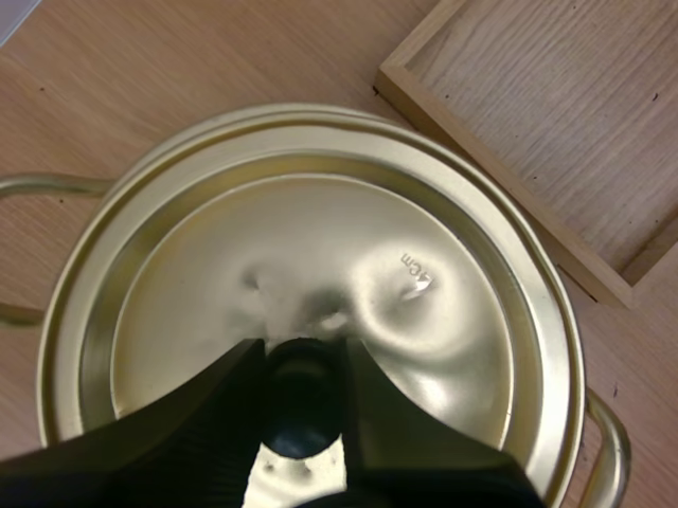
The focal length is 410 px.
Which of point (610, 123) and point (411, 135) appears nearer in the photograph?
point (411, 135)

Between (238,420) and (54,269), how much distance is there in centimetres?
16.2

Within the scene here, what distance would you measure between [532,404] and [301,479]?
82 millimetres

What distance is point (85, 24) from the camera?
0.655 feet

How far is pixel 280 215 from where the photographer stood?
0.139m

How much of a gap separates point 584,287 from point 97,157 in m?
0.253

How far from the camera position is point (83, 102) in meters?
0.202

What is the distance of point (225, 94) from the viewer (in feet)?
0.664

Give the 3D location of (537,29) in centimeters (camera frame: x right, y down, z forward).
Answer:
(9.1, -10.6, 19.4)

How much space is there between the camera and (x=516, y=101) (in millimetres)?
196

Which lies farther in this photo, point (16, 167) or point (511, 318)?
point (16, 167)

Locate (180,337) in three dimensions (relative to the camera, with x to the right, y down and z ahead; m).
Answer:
(-0.058, 0.030, 0.144)

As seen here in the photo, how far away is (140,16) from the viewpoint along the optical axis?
0.655 ft

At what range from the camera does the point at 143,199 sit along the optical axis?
132 millimetres

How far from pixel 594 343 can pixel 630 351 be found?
2.0 cm

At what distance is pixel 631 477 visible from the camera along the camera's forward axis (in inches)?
8.46

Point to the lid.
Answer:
(424, 307)
